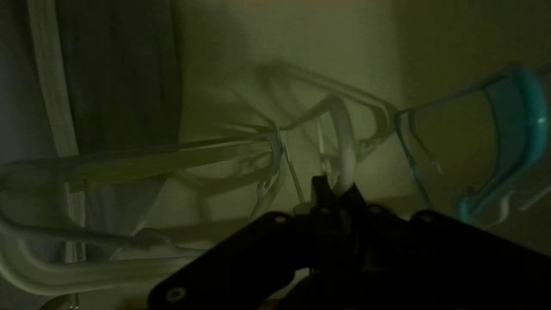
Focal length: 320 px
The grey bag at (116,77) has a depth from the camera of 17.1 inches.
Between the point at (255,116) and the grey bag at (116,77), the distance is 9.1 inches.
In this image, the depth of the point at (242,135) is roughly 23.1 inches.
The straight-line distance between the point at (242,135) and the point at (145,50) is 8.4 inches.
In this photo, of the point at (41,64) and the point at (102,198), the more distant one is the point at (102,198).
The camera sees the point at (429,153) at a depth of 21.4 inches.
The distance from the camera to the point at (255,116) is 22.7 inches.
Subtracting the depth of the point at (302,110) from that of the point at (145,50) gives -3.3 inches.
